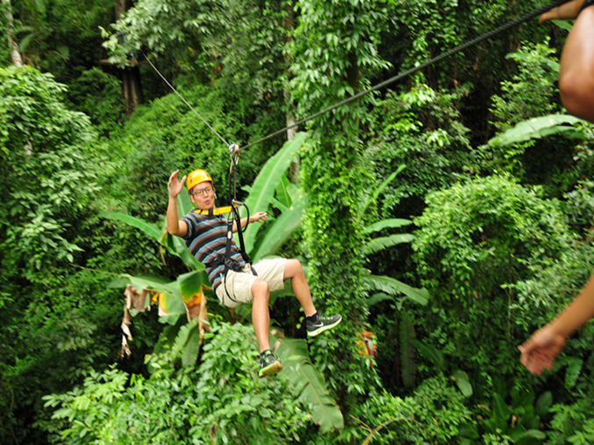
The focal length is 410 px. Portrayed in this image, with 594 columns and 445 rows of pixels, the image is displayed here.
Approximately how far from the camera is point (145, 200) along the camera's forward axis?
629cm

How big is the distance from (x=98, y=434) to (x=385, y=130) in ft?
16.0

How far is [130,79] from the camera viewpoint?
32.3 feet

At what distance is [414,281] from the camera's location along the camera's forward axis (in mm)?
6318

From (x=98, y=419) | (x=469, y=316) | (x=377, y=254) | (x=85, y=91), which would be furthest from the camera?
(x=85, y=91)

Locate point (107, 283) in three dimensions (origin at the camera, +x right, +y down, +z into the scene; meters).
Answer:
(-2.67, 0.86, 5.74)

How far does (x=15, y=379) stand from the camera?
5434 millimetres

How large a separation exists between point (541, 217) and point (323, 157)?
2512 millimetres

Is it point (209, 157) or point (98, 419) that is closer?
point (98, 419)

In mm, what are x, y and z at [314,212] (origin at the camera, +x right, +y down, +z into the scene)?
(160, -92, 3687)

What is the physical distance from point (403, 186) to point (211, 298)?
327 centimetres

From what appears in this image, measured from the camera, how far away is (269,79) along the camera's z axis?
257 inches

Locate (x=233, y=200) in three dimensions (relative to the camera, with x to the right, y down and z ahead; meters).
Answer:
(-0.51, -0.17, 3.26)

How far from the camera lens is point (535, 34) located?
647 centimetres

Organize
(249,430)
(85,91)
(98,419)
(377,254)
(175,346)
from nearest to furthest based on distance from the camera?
(249,430) → (98,419) → (175,346) → (377,254) → (85,91)

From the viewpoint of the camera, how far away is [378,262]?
6.44 metres

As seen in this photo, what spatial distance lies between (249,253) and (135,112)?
6.10 m

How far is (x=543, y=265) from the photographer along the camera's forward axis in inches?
169

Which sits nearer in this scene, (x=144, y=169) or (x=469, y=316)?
(x=469, y=316)

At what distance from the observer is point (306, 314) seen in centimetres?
341

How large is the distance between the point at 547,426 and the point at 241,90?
6.49 metres

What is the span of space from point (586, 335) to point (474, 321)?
4.46 ft

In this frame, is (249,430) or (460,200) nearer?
(249,430)
